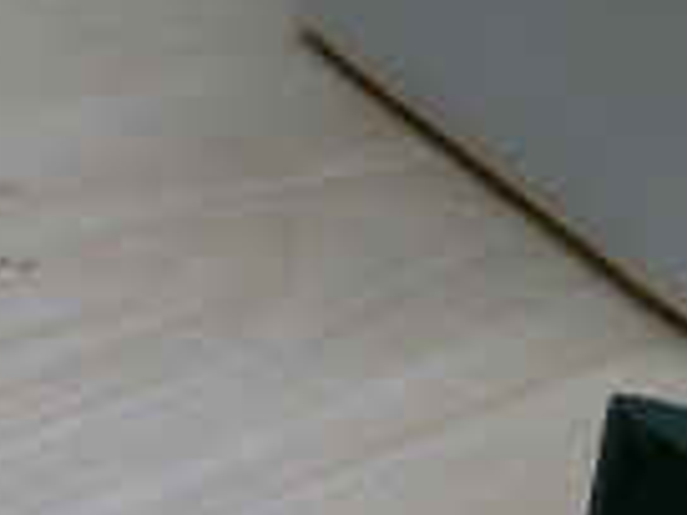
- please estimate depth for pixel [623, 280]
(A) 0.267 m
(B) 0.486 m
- (A)
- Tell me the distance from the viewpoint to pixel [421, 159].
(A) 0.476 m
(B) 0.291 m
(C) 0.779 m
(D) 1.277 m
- (B)
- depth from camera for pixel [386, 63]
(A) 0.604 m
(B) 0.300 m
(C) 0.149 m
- (B)
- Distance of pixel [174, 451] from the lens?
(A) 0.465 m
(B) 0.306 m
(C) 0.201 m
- (C)
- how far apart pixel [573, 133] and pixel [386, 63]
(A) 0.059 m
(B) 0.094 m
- (A)
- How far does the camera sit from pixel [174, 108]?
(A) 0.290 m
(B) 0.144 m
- (A)
